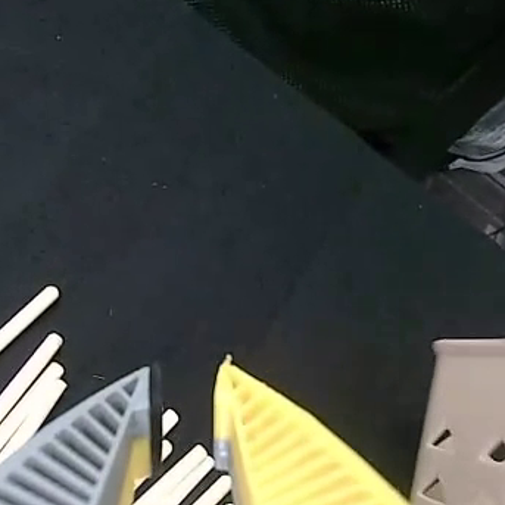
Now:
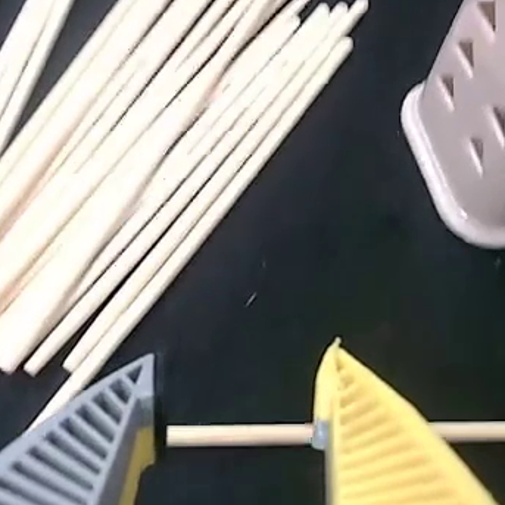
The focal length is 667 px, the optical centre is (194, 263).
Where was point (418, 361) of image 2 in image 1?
out of view
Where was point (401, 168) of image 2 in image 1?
out of view
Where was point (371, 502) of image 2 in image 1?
on the gripper
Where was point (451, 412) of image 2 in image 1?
out of view
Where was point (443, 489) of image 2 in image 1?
on the gripper
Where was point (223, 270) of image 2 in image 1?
out of view
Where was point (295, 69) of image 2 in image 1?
out of view
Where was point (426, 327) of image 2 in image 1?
out of view
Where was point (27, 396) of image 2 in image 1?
out of view
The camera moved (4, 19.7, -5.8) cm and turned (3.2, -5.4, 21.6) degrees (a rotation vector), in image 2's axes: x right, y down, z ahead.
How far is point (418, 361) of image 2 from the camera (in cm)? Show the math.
Same point in image 1: out of view, so can't triangulate
Depth ≈ 22.0 cm
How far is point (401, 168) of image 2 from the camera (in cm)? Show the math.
Same point in image 1: out of view, so can't triangulate
Depth ≈ 25.0 cm
